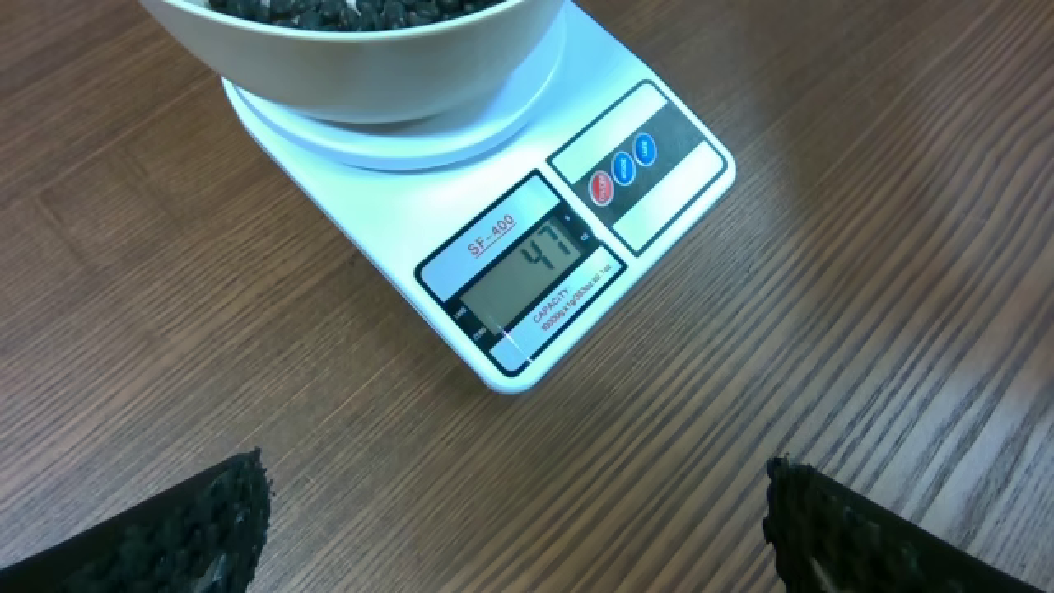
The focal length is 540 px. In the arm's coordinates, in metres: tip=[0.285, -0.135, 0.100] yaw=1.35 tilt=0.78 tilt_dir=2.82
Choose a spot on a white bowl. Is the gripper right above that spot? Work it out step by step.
White bowl: at (374, 76)
Going straight down, the gripper lands at: (495, 480)
Error right in the picture ~ -0.040 m
Error up in the picture ~ 0.107 m
Picture right, in the arm's axes = (cos(yaw), sin(yaw)) = (cos(1.35), sin(1.35)) = (0.219, 0.976)
Picture up, in the arm's axes = (-sin(yaw), cos(yaw)) = (-0.976, 0.219)
Move = error right * picture right + error up * picture up = -0.040 * (0.219, 0.976) + 0.107 * (-0.976, 0.219) = (-0.113, -0.016) m
Goal = tip + move = (0.285, -0.135) + (-0.113, -0.016) = (0.172, -0.151) m
Length of the move = sqrt((-0.113)**2 + (-0.016)**2) = 0.114 m
Lined up (within 0.02 m)? 0.114 >= 0.02, so no
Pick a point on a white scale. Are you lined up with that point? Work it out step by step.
White scale: at (514, 203)
Going straight down, the gripper lands at: (495, 480)
Error right in the picture ~ 0.004 m
Error up in the picture ~ 0.105 m
Picture right, in the arm's axes = (cos(yaw), sin(yaw)) = (cos(1.35), sin(1.35)) = (0.219, 0.976)
Picture up, in the arm's axes = (-sin(yaw), cos(yaw)) = (-0.976, 0.219)
Move = error right * picture right + error up * picture up = 0.004 * (0.219, 0.976) + 0.105 * (-0.976, 0.219) = (-0.102, 0.027) m
Goal = tip + move = (0.285, -0.135) + (-0.102, 0.027) = (0.183, -0.108) m
Length of the move = sqrt((-0.102)**2 + 0.027**2) = 0.106 m
Lined up (within 0.02 m)? 0.106 >= 0.02, so no
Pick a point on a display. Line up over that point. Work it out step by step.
Display: at (536, 262)
Going straight down, the gripper lands at: (495, 480)
Error right in the picture ~ 0.013 m
Error up in the picture ~ 0.082 m
Picture right, in the arm's axes = (cos(yaw), sin(yaw)) = (cos(1.35), sin(1.35)) = (0.219, 0.976)
Picture up, in the arm's axes = (-sin(yaw), cos(yaw)) = (-0.976, 0.219)
Move = error right * picture right + error up * picture up = 0.013 * (0.219, 0.976) + 0.082 * (-0.976, 0.219) = (-0.077, 0.031) m
Goal = tip + move = (0.285, -0.135) + (-0.077, 0.031) = (0.208, -0.104) m
Length of the move = sqrt((-0.077)**2 + 0.031**2) = 0.083 m
Already lined up (within 0.02 m)? 0.083 >= 0.02, so no
